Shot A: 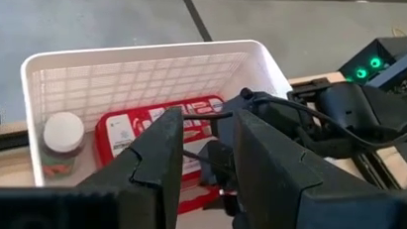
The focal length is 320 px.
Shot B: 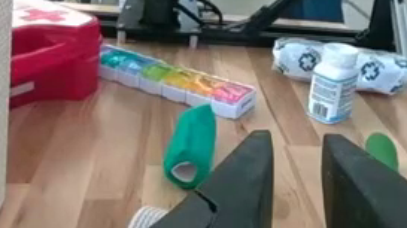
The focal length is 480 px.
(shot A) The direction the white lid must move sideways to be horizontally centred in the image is right.
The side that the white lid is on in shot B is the right.
